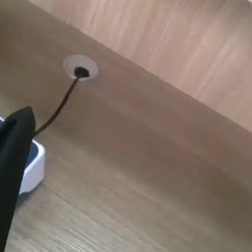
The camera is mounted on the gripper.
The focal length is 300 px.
1. How far is the spot at pixel (22, 226) from where the picture was taken? I need it in meters.
0.311 m.
2. Checking: how far is the spot at pixel (157, 187) from my camera right now? I need it in meters.
0.389 m.
3. Let me check the distance from the spot at pixel (22, 226) to the spot at pixel (157, 187). I need it in meters.
0.171 m.
4. How far is the spot at pixel (217, 170) from the spot at pixel (247, 31)? I need it in meters.
0.201 m.
5. Which is further into the scene, the spot at pixel (217, 170) or the spot at pixel (123, 216)?
The spot at pixel (217, 170).
6. What is the direct line distance between the spot at pixel (123, 216) and the spot at pixel (132, 78)? I need it in meters.
0.240 m.
7. Measured from the camera, is the spot at pixel (247, 31) farther than the spot at pixel (132, 78)?
Nope.
8. From this vantage point, how far off is the spot at pixel (219, 48)? I need it in meters.
0.443 m.
